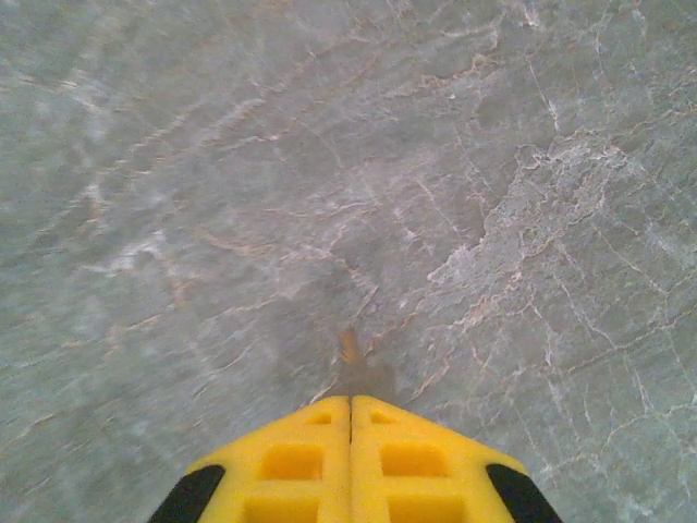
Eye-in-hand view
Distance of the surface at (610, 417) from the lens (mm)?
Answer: 170 millimetres
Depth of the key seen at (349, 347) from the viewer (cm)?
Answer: 16.9 centimetres
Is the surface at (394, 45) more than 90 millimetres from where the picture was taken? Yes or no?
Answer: Yes
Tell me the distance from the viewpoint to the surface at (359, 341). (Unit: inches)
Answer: 6.7 inches
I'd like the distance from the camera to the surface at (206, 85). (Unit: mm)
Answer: 173 millimetres
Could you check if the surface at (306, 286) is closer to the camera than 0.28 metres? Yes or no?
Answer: Yes
